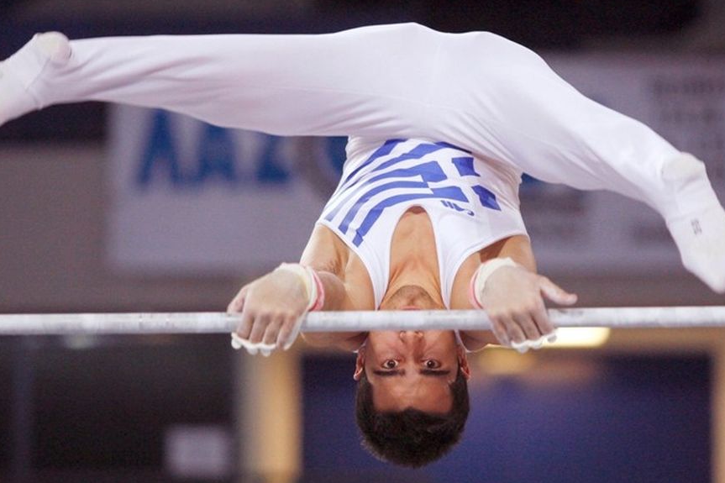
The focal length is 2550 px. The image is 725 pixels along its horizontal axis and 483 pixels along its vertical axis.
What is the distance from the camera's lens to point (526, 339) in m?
5.04

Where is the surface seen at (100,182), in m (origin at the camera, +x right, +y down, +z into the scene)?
(-1.31, -0.29, 12.75)

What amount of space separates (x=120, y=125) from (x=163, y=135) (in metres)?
0.21

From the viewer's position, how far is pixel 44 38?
18.6 feet

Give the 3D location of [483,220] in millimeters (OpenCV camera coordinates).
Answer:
(287, -50, 6056)

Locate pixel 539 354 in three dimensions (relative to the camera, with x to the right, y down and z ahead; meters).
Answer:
(1.03, 0.66, 14.89)

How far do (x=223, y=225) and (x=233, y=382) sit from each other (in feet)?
5.08

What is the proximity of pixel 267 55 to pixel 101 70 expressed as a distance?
0.39 m

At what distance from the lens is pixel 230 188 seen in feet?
40.3

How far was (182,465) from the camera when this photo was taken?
13851 millimetres

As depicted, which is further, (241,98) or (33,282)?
(33,282)

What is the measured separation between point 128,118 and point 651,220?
2556 millimetres

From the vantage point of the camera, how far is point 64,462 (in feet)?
45.4

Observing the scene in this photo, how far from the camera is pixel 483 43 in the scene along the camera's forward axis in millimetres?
5949

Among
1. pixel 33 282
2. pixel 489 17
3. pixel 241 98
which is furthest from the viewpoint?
pixel 489 17

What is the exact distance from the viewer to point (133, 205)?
1224 centimetres

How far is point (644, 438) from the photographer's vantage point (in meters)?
14.7

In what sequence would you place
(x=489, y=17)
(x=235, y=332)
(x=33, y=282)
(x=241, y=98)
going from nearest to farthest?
(x=235, y=332) → (x=241, y=98) → (x=33, y=282) → (x=489, y=17)

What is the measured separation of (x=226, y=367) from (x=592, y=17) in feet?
11.6

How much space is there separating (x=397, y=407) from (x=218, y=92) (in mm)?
874

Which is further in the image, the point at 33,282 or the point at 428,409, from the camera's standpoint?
the point at 33,282

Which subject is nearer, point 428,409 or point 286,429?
point 428,409

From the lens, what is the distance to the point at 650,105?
12122 millimetres
